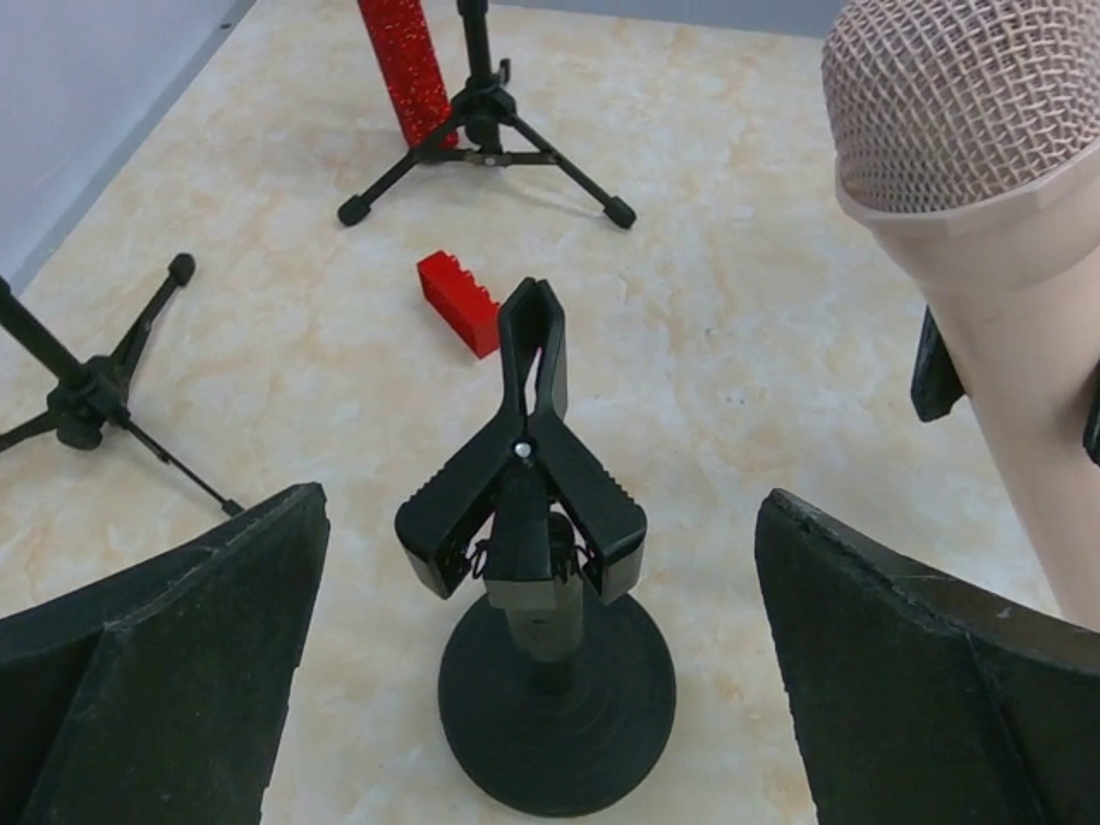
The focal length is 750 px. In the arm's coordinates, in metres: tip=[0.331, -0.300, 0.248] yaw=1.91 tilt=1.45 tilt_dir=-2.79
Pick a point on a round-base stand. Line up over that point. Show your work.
Round-base stand: at (559, 746)
Spot straight below the gripper: (535, 519)
Error right in the image ≈ -0.011 m, ignoring height (the point only appears right of the landing spot because of the viewpoint)
Error up in the image ≈ -0.011 m
Image right, in the arm's axes = (cos(yaw), sin(yaw)) = (cos(1.91), sin(1.91)) = (-0.333, 0.943)
Image up, in the arm's axes = (-sin(yaw), cos(yaw)) = (-0.943, -0.333)
Move = error right * image right + error up * image up = -0.011 * (-0.333, 0.943) + (-0.011) * (-0.943, -0.333) = (0.014, -0.007) m
Target = tip + move = (0.331, -0.300) + (0.014, -0.007) = (0.345, -0.307) m
Distance to move = sqrt(0.014^2 + (-0.007)^2) = 0.016 m
Lined up to begin with (within 0.02 m)? 0.016 < 0.02, so yes
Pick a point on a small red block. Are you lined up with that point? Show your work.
Small red block: at (458, 296)
Spot straight below the gripper: (535, 519)
Error right in the image ≈ -0.064 m
Error up in the image ≈ 0.231 m
Image right, in the arm's axes = (cos(yaw), sin(yaw)) = (cos(1.91), sin(1.91)) = (-0.333, 0.943)
Image up, in the arm's axes = (-sin(yaw), cos(yaw)) = (-0.943, -0.333)
Move = error right * image right + error up * image up = -0.064 * (-0.333, 0.943) + 0.231 * (-0.943, -0.333) = (-0.197, -0.137) m
Target = tip + move = (0.331, -0.300) + (-0.197, -0.137) = (0.134, -0.437) m
Distance to move = sqrt((-0.197)^2 + (-0.137)^2) = 0.240 m
Lined up (within 0.02 m)? 0.240 >= 0.02, so no
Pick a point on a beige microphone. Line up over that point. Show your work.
Beige microphone: at (989, 93)
Spot straight below the gripper: (535, 519)
Error right in the image ≈ 0.077 m
Error up in the image ≈ 0.039 m
Image right, in the arm's axes = (cos(yaw), sin(yaw)) = (cos(1.91), sin(1.91)) = (-0.333, 0.943)
Image up, in the arm's axes = (-sin(yaw), cos(yaw)) = (-0.943, -0.333)
Move = error right * image right + error up * image up = 0.077 * (-0.333, 0.943) + 0.039 * (-0.943, -0.333) = (-0.062, 0.060) m
Target = tip + move = (0.331, -0.300) + (-0.062, 0.060) = (0.269, -0.240) m
Distance to move = sqrt((-0.062)^2 + 0.060^2) = 0.086 m
Lined up to begin with (within 0.02 m)? 0.086 >= 0.02, so no
